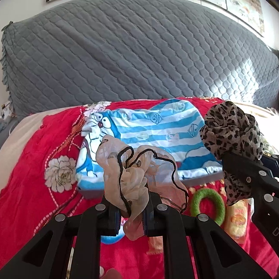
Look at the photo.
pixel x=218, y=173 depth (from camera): 22.5 cm
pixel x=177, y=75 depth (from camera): 55.4 cm
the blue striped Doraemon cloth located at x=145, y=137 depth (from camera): 34.5 cm
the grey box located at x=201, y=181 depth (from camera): 23.2 cm
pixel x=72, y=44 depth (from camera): 40.2 cm
